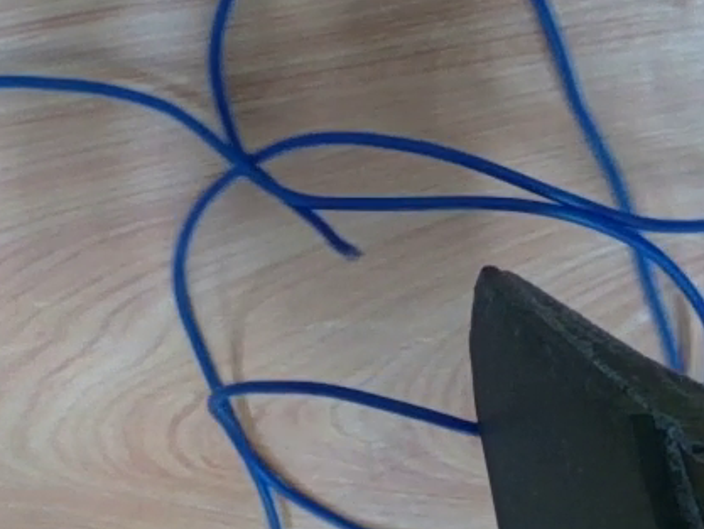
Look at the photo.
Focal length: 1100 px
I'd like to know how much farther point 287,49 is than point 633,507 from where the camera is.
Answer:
5.9 cm
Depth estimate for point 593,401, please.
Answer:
10.6 cm
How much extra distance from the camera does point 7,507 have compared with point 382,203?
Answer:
3.9 cm
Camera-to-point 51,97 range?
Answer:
16.1 cm
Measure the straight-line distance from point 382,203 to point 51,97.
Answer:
5.3 cm
